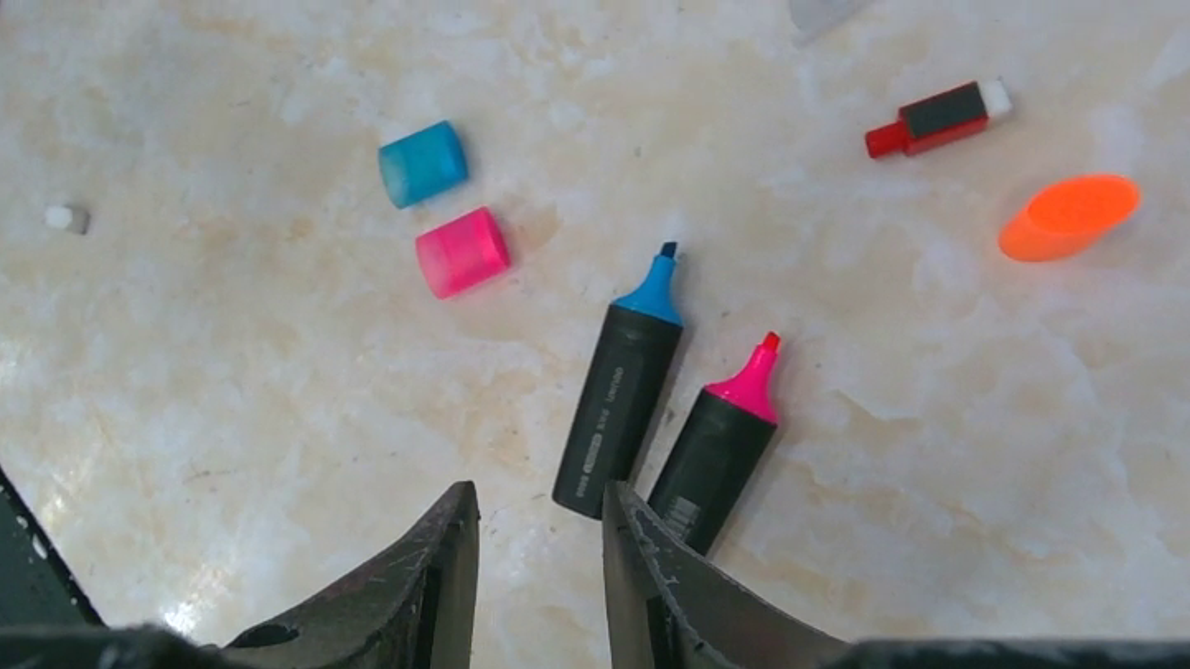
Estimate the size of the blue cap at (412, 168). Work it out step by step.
Physical size ~ 3.5 cm
Edge pixels: (382, 182), (462, 147)
Size in pixels = sqrt((462 - 382)**2 + (182 - 147)**2) = 87 px
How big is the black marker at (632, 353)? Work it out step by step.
Physical size ~ 9.8 cm
Edge pixels: (580, 512), (670, 243)
Size in pixels = sqrt((670 - 580)**2 + (512 - 243)**2) = 284 px
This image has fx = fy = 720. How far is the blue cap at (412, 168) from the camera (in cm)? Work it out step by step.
Depth = focal length * physical size / size in pixels = 720 * 3.5 / 87 = 29.0 cm
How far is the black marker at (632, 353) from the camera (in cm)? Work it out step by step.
Depth = focal length * physical size / size in pixels = 720 * 9.8 / 284 = 24.8 cm
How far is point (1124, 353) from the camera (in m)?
0.210
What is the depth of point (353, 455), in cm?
29.8
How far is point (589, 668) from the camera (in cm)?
25.9
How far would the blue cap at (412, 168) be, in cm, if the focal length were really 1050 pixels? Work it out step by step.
Depth = focal length * physical size / size in pixels = 1050 * 3.5 / 87 = 42.2 cm
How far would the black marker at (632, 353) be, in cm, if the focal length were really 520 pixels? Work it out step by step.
Depth = focal length * physical size / size in pixels = 520 * 9.8 / 284 = 17.9 cm
